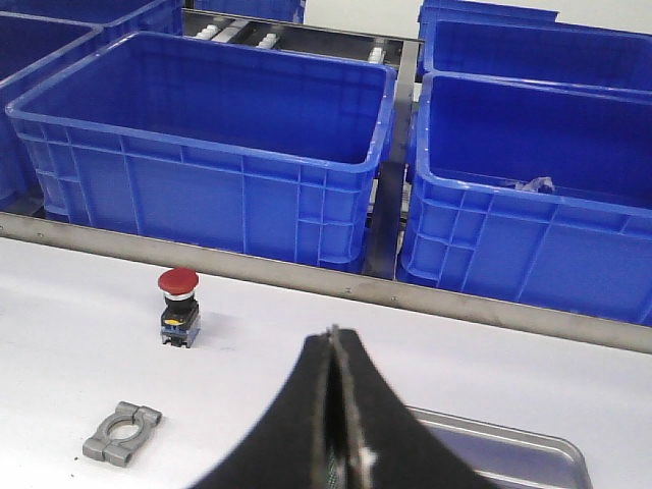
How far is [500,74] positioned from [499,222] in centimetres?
58.1

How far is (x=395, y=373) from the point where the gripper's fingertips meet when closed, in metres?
0.418

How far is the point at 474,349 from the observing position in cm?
55.3

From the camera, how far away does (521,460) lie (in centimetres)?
43.2

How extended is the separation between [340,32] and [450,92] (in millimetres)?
760

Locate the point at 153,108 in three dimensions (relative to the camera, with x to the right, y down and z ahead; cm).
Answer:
(-28.5, -20.9, 84.8)

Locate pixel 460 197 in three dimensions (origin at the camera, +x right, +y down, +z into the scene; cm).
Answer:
(14.2, -3.7, 51.5)

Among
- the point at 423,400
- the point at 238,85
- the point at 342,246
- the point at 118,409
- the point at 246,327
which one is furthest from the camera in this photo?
the point at 238,85

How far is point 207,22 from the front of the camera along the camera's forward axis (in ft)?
4.506

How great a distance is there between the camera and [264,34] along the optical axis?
1391 millimetres

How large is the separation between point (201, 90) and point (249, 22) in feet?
2.038

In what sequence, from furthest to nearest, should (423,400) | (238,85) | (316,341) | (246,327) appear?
(238,85) → (246,327) → (423,400) → (316,341)

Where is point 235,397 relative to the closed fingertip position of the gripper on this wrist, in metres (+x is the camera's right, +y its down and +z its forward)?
(-0.084, 0.121, 0.352)

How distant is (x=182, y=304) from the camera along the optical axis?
497 mm

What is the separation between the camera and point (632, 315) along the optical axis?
0.567 m

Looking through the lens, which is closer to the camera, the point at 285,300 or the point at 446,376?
the point at 446,376

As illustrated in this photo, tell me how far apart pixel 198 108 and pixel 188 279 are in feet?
1.449

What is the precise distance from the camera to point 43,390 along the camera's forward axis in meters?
0.457

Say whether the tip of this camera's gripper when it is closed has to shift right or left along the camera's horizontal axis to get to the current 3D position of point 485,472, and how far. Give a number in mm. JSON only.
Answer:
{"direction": "right", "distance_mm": 132}

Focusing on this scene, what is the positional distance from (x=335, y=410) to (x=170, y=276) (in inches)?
17.02

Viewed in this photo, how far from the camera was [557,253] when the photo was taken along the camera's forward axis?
53.5 cm

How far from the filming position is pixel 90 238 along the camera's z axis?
0.645m

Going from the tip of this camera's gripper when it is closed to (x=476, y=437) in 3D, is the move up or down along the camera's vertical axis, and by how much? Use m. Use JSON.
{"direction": "down", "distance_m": 0.150}

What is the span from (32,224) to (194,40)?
1.199 ft

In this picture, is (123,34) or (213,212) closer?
(213,212)

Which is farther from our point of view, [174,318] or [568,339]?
[568,339]

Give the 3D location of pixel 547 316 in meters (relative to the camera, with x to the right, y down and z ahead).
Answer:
(0.257, 0.095, 0.577)
